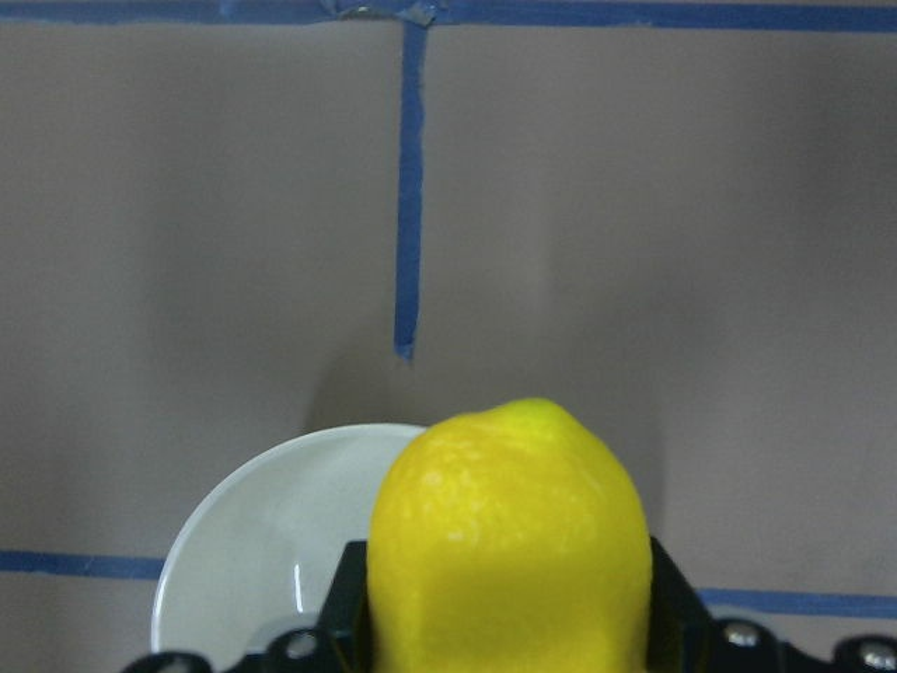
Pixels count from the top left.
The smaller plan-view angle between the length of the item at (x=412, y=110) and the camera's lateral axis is 88 degrees.
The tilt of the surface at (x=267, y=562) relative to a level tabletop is 65 degrees.
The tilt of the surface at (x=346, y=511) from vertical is 82 degrees.
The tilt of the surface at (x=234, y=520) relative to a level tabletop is 73 degrees.
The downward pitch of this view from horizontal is 84 degrees.
